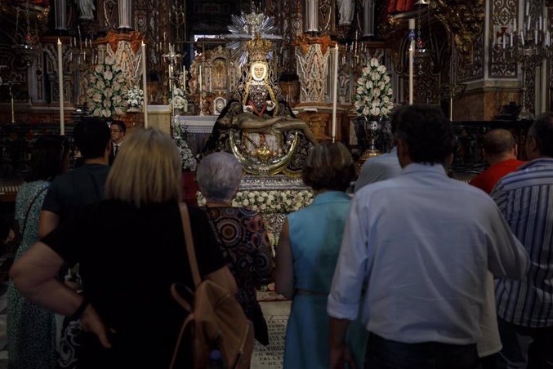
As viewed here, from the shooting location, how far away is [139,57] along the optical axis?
14.0 m

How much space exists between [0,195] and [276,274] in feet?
18.6

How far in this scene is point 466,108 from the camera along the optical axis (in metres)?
11.3

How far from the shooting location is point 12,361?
3.75 meters

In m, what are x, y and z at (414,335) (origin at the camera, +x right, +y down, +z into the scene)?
(0.53, 0.58, 2.22)

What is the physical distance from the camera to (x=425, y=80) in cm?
1414

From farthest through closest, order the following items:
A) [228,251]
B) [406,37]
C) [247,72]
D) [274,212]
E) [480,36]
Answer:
[406,37] → [480,36] → [247,72] → [274,212] → [228,251]

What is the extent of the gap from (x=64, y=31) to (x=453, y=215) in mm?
14000

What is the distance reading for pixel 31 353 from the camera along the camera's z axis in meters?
3.66

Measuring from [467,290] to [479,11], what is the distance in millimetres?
9542

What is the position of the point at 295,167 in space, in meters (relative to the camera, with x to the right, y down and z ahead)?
(0.23, -0.20, 7.04)

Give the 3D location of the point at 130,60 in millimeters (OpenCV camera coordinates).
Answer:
(-3489, -2952, 13818)

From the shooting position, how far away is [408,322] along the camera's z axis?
2.21 meters

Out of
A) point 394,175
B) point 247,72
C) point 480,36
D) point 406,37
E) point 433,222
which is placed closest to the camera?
point 433,222

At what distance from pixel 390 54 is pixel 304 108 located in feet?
9.82

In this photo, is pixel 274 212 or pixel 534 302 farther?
pixel 274 212

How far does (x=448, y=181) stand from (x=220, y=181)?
3.72 ft

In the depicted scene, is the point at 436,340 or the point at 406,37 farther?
the point at 406,37

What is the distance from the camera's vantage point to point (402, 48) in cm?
1488

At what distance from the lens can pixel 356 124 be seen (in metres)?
10.1

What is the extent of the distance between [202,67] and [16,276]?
12.4 metres

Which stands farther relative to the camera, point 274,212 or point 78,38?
point 78,38

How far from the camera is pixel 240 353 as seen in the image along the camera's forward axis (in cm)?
228
